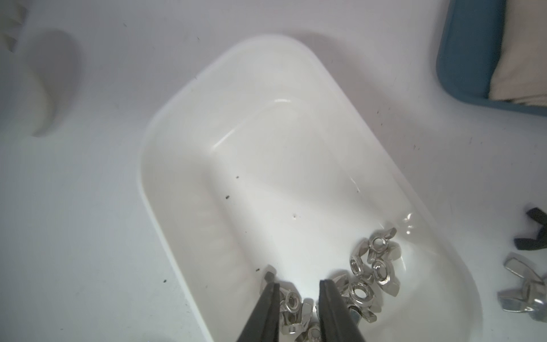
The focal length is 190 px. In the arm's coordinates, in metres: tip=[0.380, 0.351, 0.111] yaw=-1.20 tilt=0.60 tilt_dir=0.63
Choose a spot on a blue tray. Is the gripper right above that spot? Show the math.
Blue tray: pixel (468, 57)
Where the gripper would land: (300, 244)
Offset right in the picture ≈ 0.148 m
Offset up in the picture ≈ 0.156 m
Picture right, in the arm's axes = (cos(yaw), sin(yaw)) = (cos(-1.20), sin(-1.20)) = (0.362, -0.932)
Picture up, in the arm's axes = (-sin(yaw), cos(yaw)) = (0.932, 0.362)
Move = offset right × picture right + offset up × picture up = 0.148 × (0.362, -0.932) + 0.156 × (0.932, 0.362) = (0.199, -0.081) m
Goal = tip + move = (0.380, 0.351) + (0.199, -0.081) = (0.579, 0.270) m
Length of the move = √(0.199² + (-0.081)²) = 0.215 m
Lined up (within 0.02 m)? 0.215 ≥ 0.02, so no
